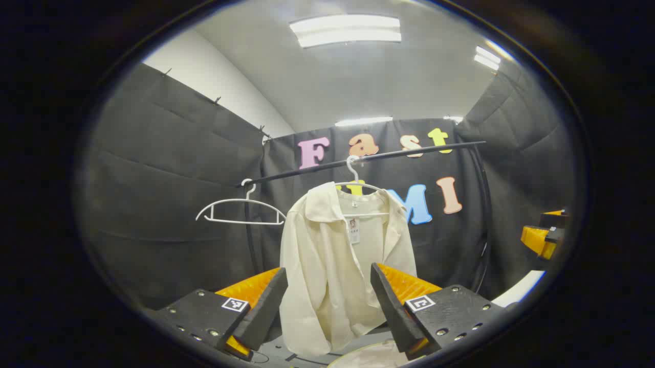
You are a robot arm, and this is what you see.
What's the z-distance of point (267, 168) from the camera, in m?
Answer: Somewhere near 1.50 meters.
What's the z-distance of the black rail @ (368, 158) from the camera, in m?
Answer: Somewhere near 0.54 meters.
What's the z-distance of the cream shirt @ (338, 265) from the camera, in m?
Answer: Somewhere near 0.40 meters.
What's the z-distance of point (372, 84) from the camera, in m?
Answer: Somewhere near 2.06 meters.
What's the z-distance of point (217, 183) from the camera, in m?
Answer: Somewhere near 0.97 meters.
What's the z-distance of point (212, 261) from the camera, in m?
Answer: Somewhere near 0.71 meters.
